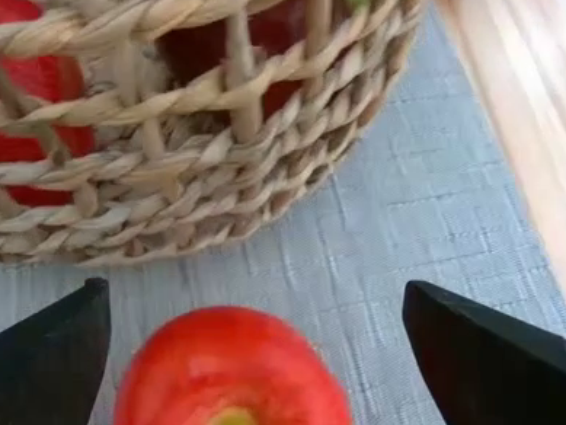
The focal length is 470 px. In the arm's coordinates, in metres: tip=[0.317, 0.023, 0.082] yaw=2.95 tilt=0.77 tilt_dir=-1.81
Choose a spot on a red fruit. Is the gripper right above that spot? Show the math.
Red fruit: at (232, 409)
Spot straight below the gripper: (251, 321)
Gap right in the image ≈ -0.005 m
Gap up in the image ≈ -0.024 m
Image right, in the arm's axes = (cos(yaw), sin(yaw)) = (cos(2.95), sin(2.95)) = (-0.982, 0.190)
Image up, in the arm's axes = (-sin(yaw), cos(yaw)) = (-0.190, -0.982)
Move = gap right × image right + gap up × image up = -0.005 × (-0.982, 0.190) + (-0.024) × (-0.190, -0.982) = (0.009, 0.023) m
Target = tip + move = (0.317, 0.023) + (0.009, 0.023) = (0.326, 0.046) m
Length of the move = √(0.009² + 0.023²) = 0.025 m
Lined up (within 0.02 m)? 0.025 ≥ 0.02, so no
